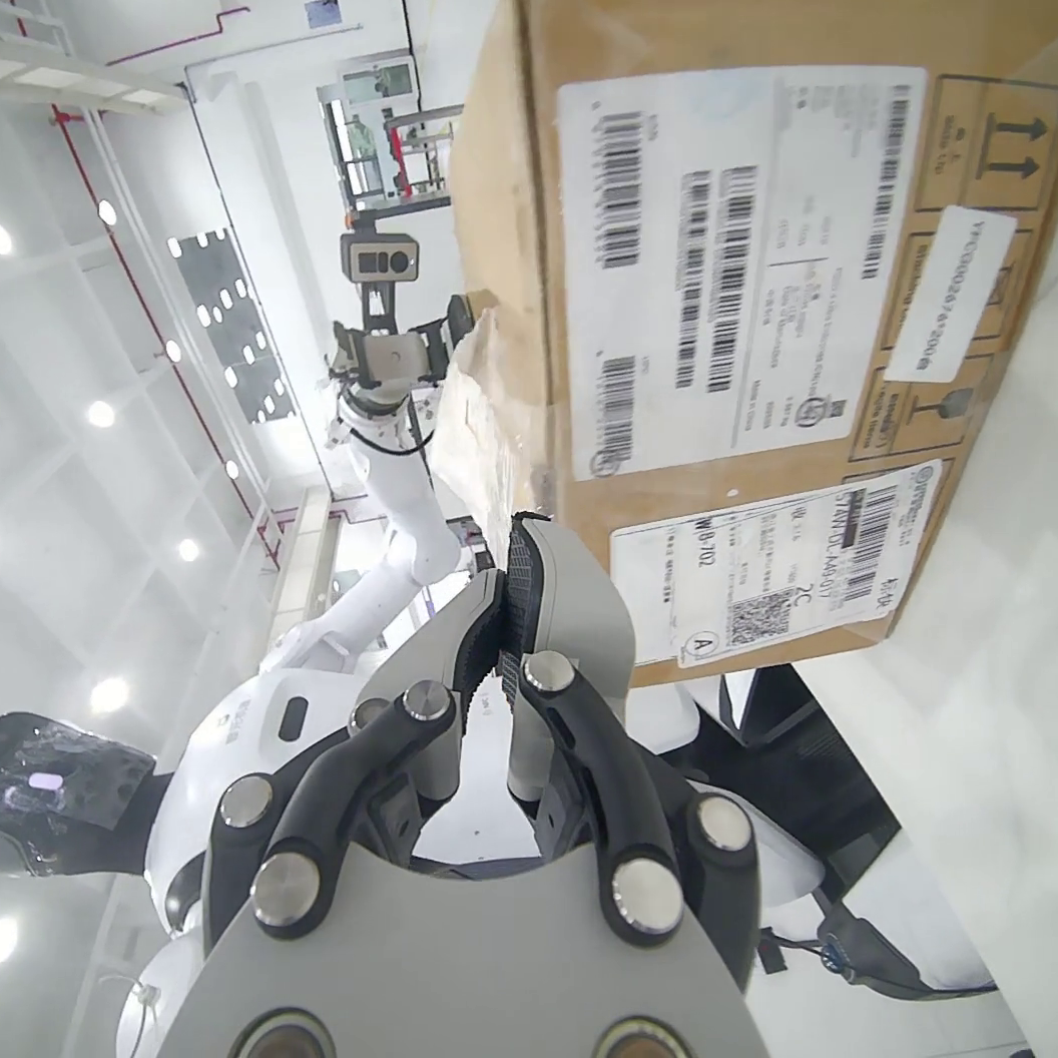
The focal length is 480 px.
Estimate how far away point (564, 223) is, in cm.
12.1
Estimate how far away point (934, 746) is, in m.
0.208
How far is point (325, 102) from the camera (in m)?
4.260
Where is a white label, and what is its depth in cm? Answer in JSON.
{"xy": [733, 210], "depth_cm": 12.1}
